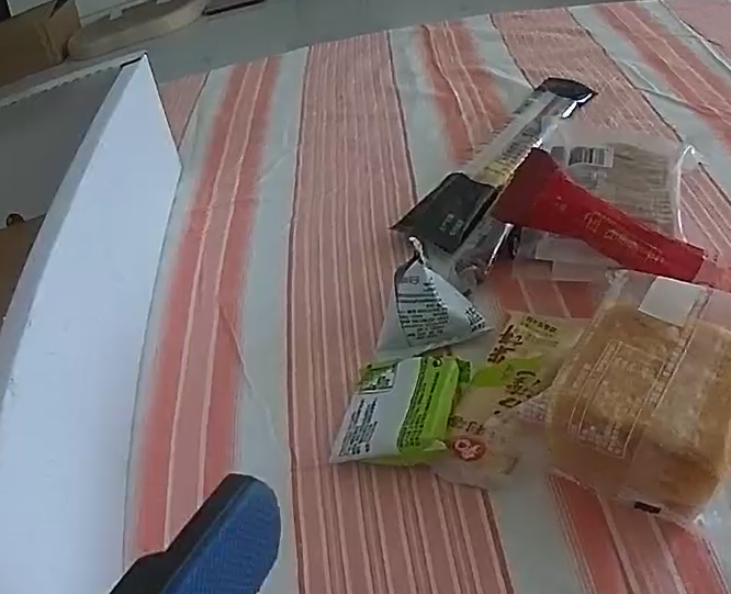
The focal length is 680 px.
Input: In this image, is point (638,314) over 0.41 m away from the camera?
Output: No.
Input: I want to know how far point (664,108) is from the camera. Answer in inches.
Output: 18.5 in.
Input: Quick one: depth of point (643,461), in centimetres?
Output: 22.3 cm.
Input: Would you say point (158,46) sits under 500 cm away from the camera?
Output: Yes.
